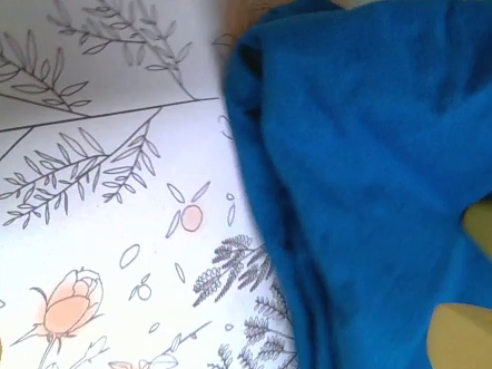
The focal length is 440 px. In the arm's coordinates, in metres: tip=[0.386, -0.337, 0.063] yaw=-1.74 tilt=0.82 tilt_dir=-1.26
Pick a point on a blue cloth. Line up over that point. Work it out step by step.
Blue cloth: at (381, 116)
Spot straight below the gripper: (107, 275)
Offset right in the image: about 0.075 m
Offset up in the image: about 0.044 m
Image right, in the arm's axes = (cos(yaw), sin(yaw)) = (cos(-1.74), sin(-1.74)) = (-0.168, -0.986)
Image up, in the arm's axes = (-sin(yaw), cos(yaw)) = (0.986, -0.168)
Move = offset right * image right + offset up * image up = 0.075 * (-0.168, -0.986) + 0.044 * (0.986, -0.168) = (0.031, -0.081) m
Goal = tip + move = (0.386, -0.337) + (0.031, -0.081) = (0.417, -0.418) m
Length of the move = sqrt(0.031^2 + (-0.081)^2) = 0.087 m
Lined up already (within 0.02 m)? 0.087 >= 0.02, so no
